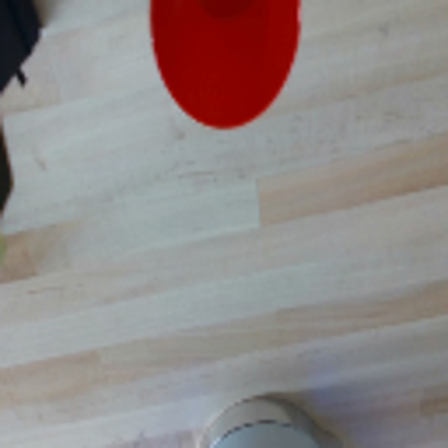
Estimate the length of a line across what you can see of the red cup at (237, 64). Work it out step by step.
Real size ≈ 6.9 cm
Edge pixels: (159, 64), (292, 64)
Size in the image = 292 - 159 = 133 px
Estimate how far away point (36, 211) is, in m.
0.342
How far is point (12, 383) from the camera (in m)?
0.419
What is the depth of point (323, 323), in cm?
39.6
